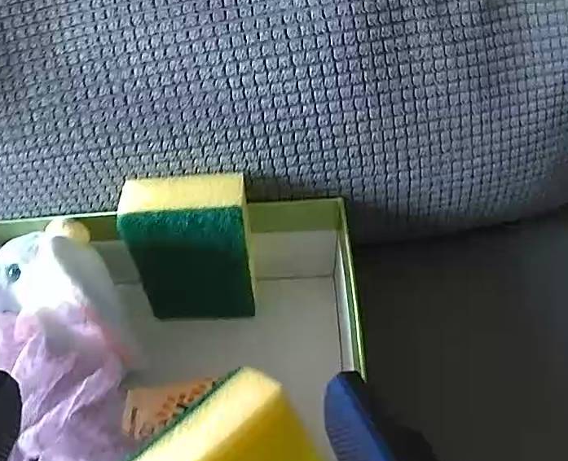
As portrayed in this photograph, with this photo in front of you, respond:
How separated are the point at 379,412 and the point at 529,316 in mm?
248

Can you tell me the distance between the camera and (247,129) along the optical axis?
24.0 centimetres

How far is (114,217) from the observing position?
0.272m

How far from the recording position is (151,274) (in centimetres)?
26.6

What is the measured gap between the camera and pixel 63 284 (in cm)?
20.4

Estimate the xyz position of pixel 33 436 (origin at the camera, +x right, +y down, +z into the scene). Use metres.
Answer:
(-0.093, 0.080, 0.163)

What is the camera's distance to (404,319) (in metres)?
0.298

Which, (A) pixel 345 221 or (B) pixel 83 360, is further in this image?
(A) pixel 345 221

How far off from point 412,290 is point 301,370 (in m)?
0.090

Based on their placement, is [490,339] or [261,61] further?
[490,339]

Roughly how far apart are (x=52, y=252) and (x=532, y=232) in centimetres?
32.5

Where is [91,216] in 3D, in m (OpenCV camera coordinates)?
(-0.108, -0.009, 0.268)

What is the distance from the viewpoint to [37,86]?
0.734ft

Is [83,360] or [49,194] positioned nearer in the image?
[83,360]

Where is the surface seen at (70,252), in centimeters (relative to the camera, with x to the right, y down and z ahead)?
(-10.0, 1.0, 22.2)

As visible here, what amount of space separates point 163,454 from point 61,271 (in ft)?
0.312

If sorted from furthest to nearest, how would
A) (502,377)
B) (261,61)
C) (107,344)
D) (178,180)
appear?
(502,377) > (178,180) > (261,61) > (107,344)

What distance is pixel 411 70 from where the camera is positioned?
0.232 meters

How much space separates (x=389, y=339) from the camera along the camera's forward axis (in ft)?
0.948

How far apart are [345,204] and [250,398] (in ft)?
0.440

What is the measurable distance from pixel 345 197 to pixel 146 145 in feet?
0.356

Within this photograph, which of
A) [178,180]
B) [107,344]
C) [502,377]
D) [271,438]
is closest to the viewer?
[271,438]

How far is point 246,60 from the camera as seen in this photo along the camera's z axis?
0.224 meters
